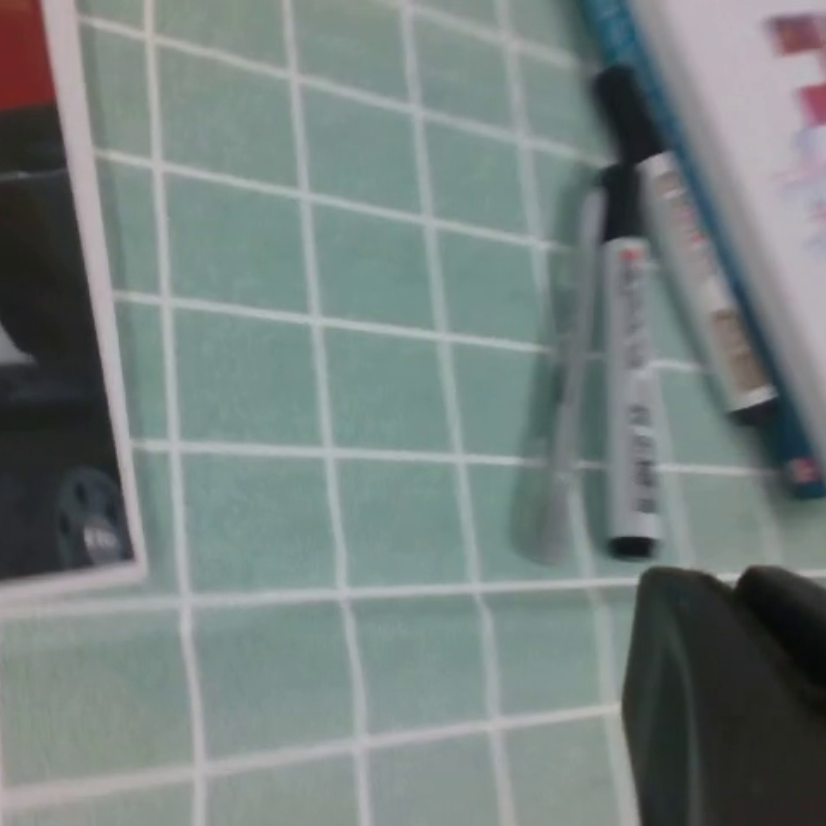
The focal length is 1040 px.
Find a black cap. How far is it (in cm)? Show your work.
Position in the image: (616, 90)
Opposite edges: (607, 67), (646, 160)
Apparent size = sqrt((646 - 607)^2 + (160 - 67)^2) = 101 px
Real size: about 3.6 cm
Depth = focal length * real size / apparent size = 1040 * 3.6 / 101 = 37.1 cm
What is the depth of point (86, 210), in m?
0.250
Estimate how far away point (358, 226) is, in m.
0.294
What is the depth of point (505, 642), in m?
0.287
